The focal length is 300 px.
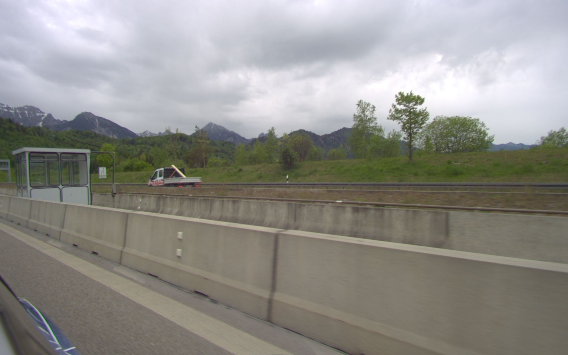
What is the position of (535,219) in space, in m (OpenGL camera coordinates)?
(4.04, -0.66, -4.66)

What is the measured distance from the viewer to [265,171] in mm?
38148

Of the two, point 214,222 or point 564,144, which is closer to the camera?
point 214,222

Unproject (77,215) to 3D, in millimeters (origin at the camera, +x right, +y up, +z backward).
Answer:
(-4684, -870, -6822)

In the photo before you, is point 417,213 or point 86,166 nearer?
point 417,213

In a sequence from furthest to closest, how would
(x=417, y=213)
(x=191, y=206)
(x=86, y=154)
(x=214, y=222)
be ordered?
(x=86, y=154) > (x=191, y=206) > (x=214, y=222) > (x=417, y=213)

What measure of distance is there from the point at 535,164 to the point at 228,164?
133 feet

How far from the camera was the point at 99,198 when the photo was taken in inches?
618

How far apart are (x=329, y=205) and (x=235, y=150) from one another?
44863 millimetres

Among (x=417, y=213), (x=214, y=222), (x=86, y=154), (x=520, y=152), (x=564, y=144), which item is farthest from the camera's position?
(x=564, y=144)

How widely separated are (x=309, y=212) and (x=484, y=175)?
20.1 m

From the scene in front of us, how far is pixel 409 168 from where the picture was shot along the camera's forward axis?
87.2 ft

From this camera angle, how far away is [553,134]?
29.6 m

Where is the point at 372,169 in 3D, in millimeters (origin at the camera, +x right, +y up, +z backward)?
(8990, 695, -28537)

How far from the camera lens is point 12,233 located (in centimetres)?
858

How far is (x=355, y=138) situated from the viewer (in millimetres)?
41056

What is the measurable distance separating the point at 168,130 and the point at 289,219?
152ft

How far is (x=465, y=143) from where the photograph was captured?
3222 centimetres

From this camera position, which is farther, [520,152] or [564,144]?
[564,144]

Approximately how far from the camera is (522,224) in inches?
188

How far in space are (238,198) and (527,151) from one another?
27.8 metres

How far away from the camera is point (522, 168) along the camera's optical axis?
21.4 metres

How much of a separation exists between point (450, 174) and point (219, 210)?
67.0 ft
